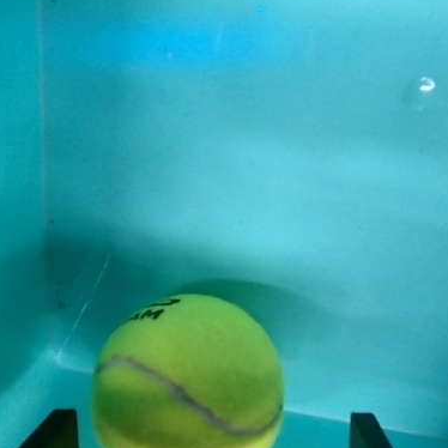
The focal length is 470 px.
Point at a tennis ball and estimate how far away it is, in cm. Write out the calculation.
Location: (188, 392)
Edges: (92, 395), (283, 395)
Apparent size = 283 − 92 = 191 px
Real size ≈ 6.1 cm
Depth = focal length × real size ÷ apparent size = 470 × 6.1 ÷ 191 = 15.0 cm
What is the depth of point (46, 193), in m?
0.161
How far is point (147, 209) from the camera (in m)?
0.163
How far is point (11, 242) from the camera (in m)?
0.148
